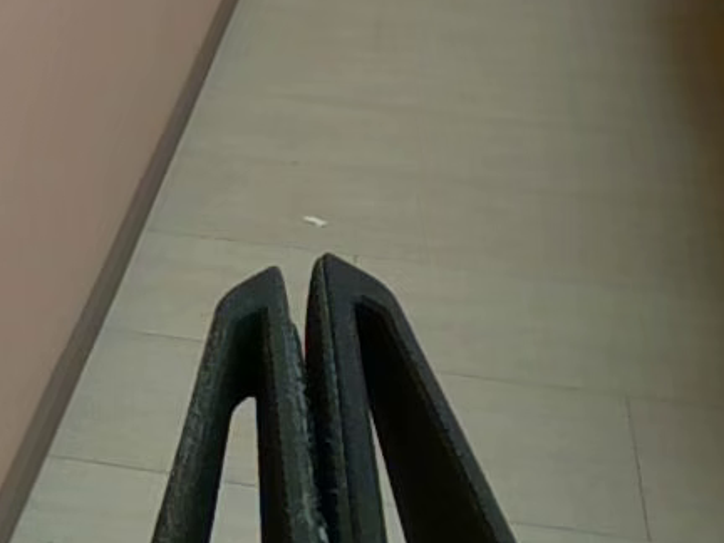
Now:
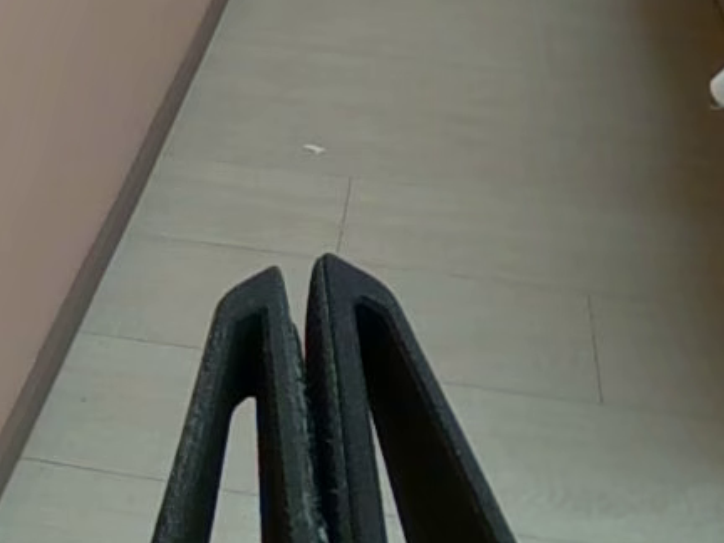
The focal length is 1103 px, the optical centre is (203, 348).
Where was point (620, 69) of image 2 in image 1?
[650, 120]
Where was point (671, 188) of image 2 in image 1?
[713, 264]
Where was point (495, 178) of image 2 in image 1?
[517, 254]
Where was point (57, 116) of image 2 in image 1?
[15, 224]
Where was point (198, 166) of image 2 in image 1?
[186, 244]
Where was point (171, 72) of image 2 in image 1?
[156, 137]
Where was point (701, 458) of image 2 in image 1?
out of view
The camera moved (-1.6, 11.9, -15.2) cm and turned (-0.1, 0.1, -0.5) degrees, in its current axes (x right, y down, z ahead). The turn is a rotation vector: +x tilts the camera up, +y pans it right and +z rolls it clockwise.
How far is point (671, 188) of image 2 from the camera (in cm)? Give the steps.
Same point in image 1: (713, 264)
Lens distortion: small
Corrected for the turn = (713, 264) rotated by (0.1, -0.1, 0.5) degrees = (711, 267)
Disparity in y = 267 - 188 = 79 px
Pixels from centre = 267 - 348 = -81 px
Depth = (focal length × move down - pixels from centre × move ahead) / disparity = (1103 × 11.9 - (-81) × (-15.2)) / 79 = (13125.7 - 1231.2) / 79 = 11894.5 / 79 = 150.6 cm
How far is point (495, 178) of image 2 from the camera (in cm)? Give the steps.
Same point in image 1: (517, 254)
Lens distortion: small
Corrected for the turn = (517, 254) rotated by (0.1, -0.1, 0.5) degrees = (516, 255)
Disparity in y = 255 - 178 = 77 px
Pixels from centre = 255 - 348 = -93 px
Depth = (focal length × move down - pixels from centre × move ahead) / disparity = (1103 × 11.9 - (-93) × (-15.2)) / 77 = (13125.7 - 1413.6) / 77 = 11712.1 / 77 = 152.1 cm
